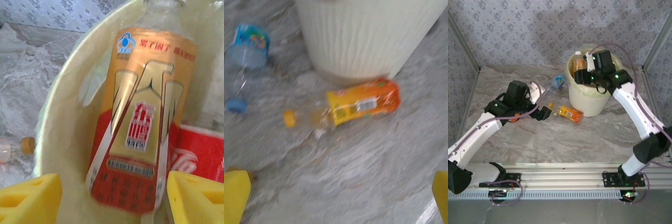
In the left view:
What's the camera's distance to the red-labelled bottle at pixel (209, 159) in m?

0.127 metres.

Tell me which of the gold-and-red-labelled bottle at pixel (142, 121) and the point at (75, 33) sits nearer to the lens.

The gold-and-red-labelled bottle at pixel (142, 121).

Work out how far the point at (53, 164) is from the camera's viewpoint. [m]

0.120 metres.

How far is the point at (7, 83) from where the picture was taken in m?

0.556 metres.

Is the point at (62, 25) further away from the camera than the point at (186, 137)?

Yep.

